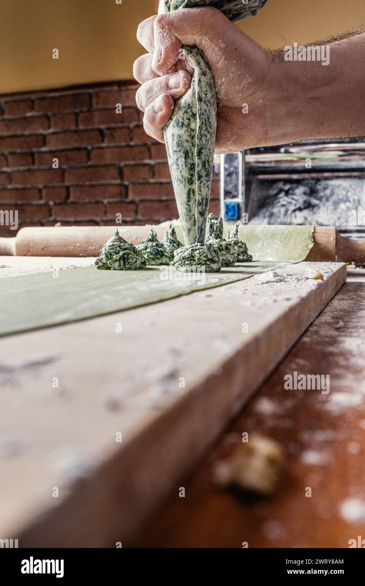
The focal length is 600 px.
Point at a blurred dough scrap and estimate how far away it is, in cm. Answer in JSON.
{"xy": [252, 466], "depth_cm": 22.0}
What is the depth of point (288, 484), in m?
0.219
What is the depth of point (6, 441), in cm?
19.4
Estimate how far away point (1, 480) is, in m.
0.186
